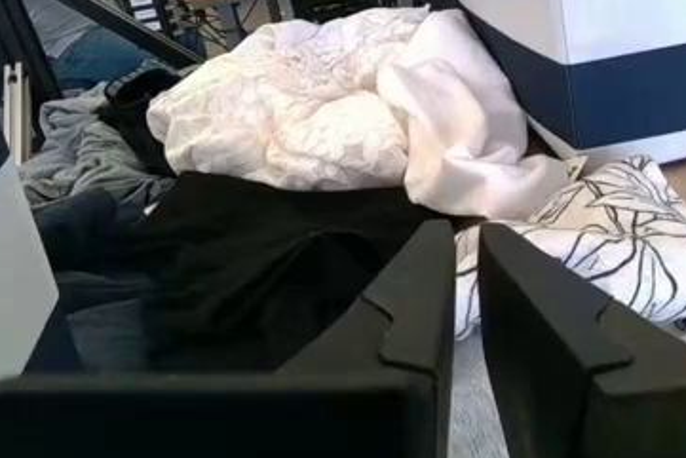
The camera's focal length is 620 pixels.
- the cream garment at (x=314, y=97) left or right of hand: left
- forward distance from the gripper tips along the approach axis to the cream garment at (x=314, y=97) (cm): 41.7
